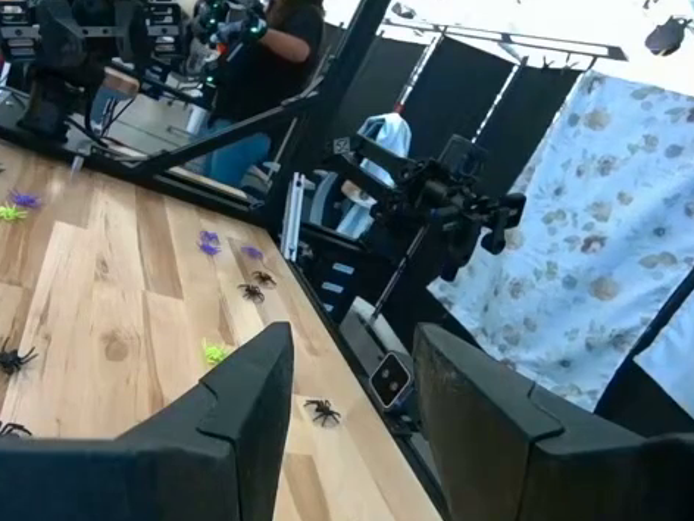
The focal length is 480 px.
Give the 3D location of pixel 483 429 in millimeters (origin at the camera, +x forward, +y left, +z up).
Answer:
(73, -21, -26)

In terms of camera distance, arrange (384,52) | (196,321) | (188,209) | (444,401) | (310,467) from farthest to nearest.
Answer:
(384,52), (188,209), (196,321), (310,467), (444,401)

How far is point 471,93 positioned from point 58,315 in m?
2.257

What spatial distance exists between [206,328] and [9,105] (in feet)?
1.581

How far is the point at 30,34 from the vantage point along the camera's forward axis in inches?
18.24

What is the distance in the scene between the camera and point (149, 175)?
71.5 centimetres

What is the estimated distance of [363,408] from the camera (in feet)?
1.545

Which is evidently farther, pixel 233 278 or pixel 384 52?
pixel 384 52

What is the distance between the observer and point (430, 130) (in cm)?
238.8

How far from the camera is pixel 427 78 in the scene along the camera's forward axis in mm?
2445

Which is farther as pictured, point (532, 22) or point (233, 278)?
point (532, 22)

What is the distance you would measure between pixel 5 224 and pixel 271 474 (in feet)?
1.576

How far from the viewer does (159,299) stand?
458 millimetres

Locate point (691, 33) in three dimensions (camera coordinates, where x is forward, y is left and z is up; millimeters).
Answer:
(2179, -1502, 993)

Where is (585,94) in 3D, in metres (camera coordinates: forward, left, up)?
(1.885, -0.913, 0.634)

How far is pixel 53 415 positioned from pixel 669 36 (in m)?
2.756

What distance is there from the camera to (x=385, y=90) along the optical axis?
103.43 inches

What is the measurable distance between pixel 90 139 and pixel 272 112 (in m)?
0.274

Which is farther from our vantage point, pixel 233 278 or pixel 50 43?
pixel 233 278

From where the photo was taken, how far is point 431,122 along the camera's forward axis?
7.842ft

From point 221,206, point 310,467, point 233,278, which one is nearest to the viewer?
point 310,467

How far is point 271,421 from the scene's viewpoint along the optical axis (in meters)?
0.077

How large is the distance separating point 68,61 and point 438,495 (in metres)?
0.544
